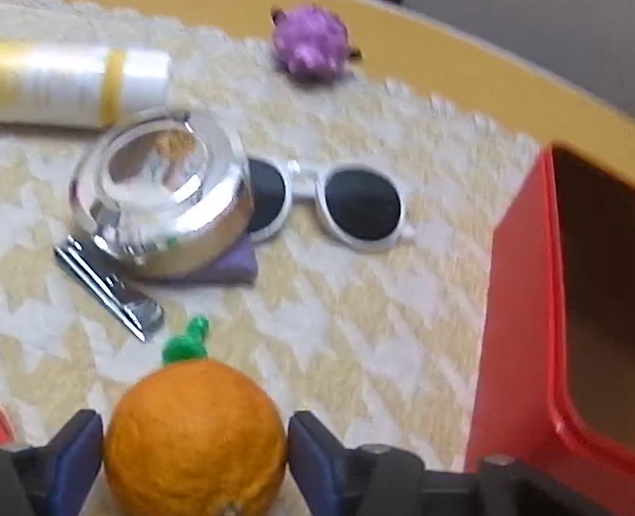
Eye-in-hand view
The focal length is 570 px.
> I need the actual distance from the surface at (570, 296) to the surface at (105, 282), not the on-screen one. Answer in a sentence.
The Euclidean distance from the surface at (570, 296) to the surface at (105, 282) measures 23.9 centimeters.
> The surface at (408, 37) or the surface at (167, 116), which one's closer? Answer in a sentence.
In this photo, of the surface at (167, 116) and the surface at (408, 37), the one closer to the camera is the surface at (167, 116).
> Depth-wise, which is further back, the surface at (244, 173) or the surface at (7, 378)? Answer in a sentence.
Between the surface at (244, 173) and the surface at (7, 378), the object deeper in the scene is the surface at (244, 173).
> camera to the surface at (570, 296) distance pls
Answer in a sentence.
The surface at (570, 296) lies at roughly 29.5 centimeters from the camera.
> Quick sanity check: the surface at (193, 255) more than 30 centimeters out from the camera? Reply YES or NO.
NO
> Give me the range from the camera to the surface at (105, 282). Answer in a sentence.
The range from the camera to the surface at (105, 282) is 21.5 centimeters.
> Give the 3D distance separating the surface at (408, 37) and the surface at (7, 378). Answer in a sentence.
distance from the surface at (408, 37) to the surface at (7, 378) is roughly 43.5 centimeters
